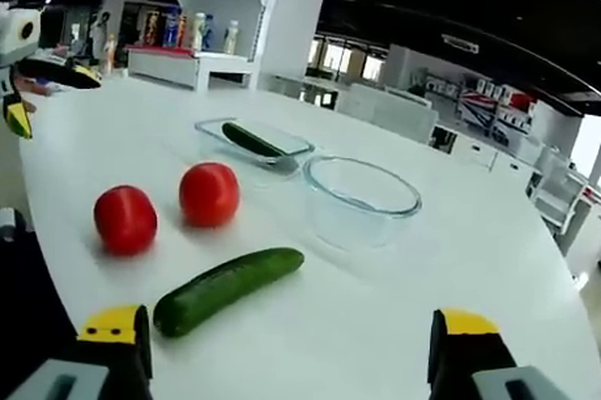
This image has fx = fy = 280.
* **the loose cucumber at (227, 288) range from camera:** 20.3 cm
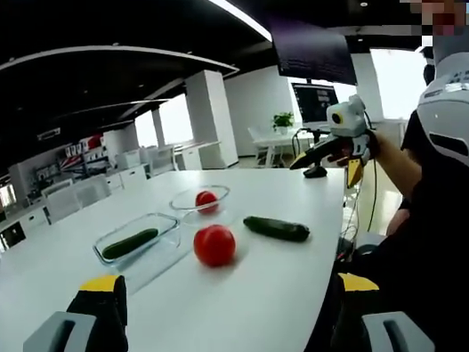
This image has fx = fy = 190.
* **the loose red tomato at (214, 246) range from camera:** 30.2 cm
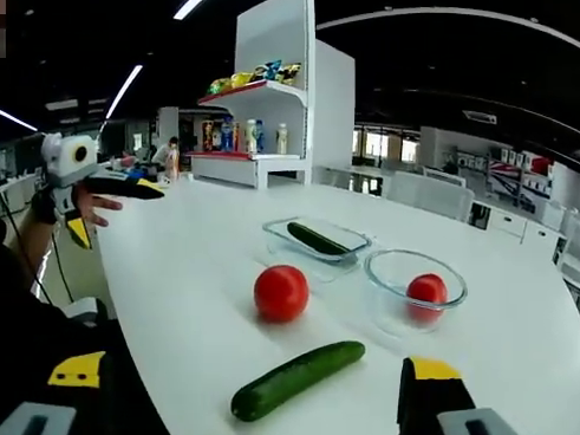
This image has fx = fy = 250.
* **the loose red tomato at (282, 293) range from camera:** 29.7 cm
